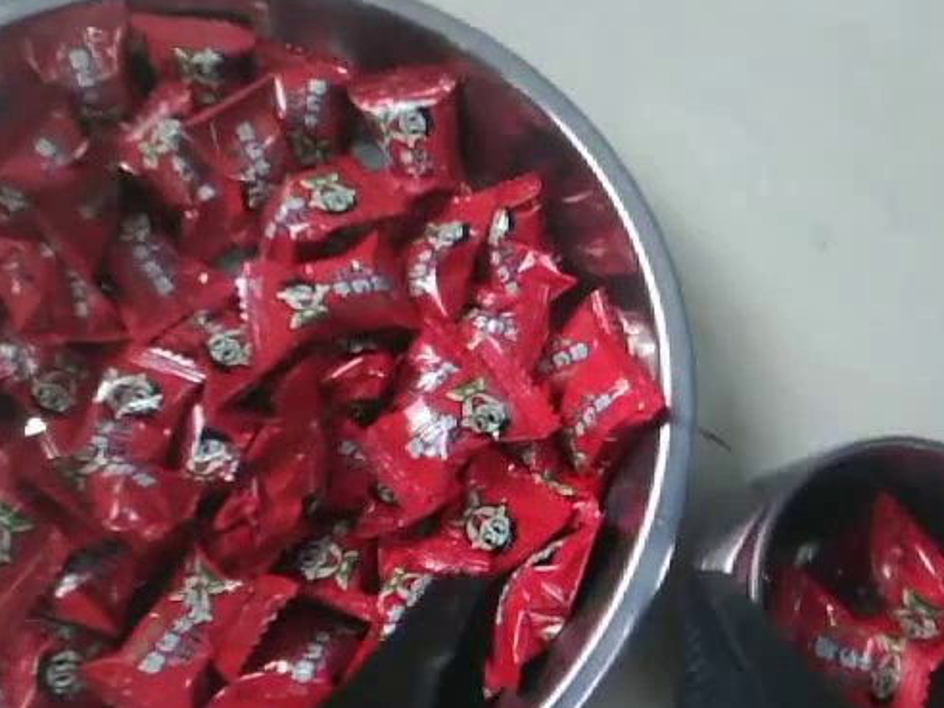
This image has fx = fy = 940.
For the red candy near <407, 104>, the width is 2.4 centimetres.
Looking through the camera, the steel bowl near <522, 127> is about 25.8 centimetres away.
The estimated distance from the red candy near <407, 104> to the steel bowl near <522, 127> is 3.3 centimetres.
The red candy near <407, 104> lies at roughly 26.2 centimetres from the camera.
